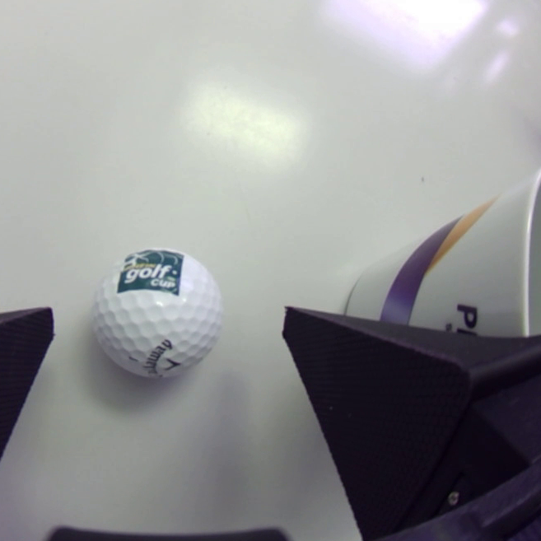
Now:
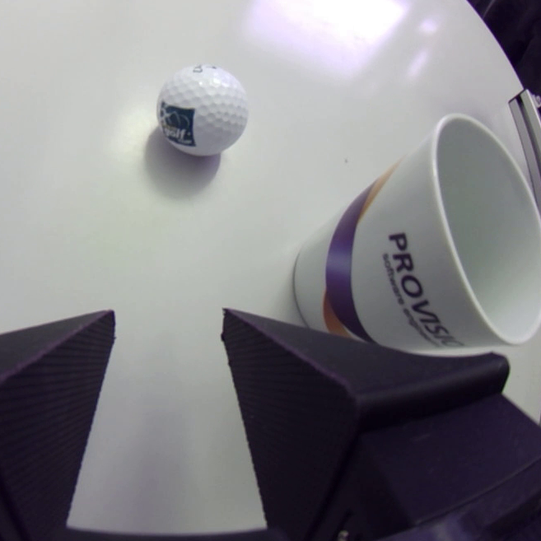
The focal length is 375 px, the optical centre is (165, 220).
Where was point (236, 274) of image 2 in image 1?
[292, 294]
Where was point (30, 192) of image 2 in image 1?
[76, 186]
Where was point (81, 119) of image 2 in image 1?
[138, 108]
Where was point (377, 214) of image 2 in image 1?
[454, 264]
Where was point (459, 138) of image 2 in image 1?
out of view
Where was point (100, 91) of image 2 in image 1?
[160, 77]
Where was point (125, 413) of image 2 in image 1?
[154, 430]
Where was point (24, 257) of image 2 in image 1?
[64, 257]
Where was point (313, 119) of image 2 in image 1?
[391, 124]
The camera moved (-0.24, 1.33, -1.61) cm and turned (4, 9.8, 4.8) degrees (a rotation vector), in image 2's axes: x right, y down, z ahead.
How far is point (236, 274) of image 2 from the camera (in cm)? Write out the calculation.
Match in image 1: (292, 294)
Lens distortion: too large to triangulate
Depth by eye: about 17.0 cm
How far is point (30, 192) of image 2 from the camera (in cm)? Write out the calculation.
Match in image 1: (76, 186)
Lens distortion: too large to triangulate
Depth by eye: about 16.5 cm
